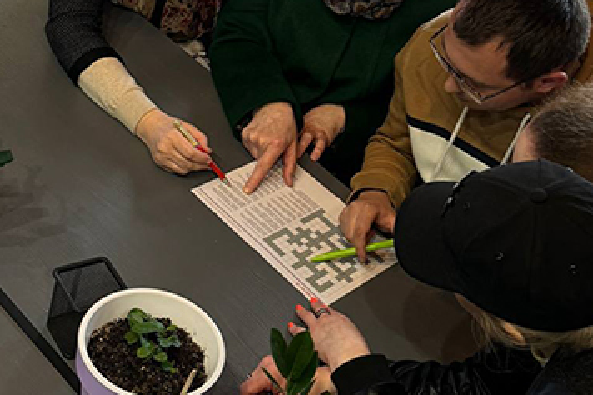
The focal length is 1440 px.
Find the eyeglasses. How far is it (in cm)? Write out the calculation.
Position in the image: (460, 75)
Endpoints: (428, 42), (493, 97)
Size in pixels = √((493 − 428)² + (97 − 42)²) = 85 px
Real size ≈ 12.4 cm
Depth = focal length × real size ÷ size in pixels = 1440 × 12.4 ÷ 85 = 210.1 cm
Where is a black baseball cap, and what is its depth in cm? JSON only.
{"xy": [518, 244], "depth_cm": 159.4}
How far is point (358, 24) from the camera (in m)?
2.33
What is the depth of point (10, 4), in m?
2.31
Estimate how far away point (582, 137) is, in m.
1.84
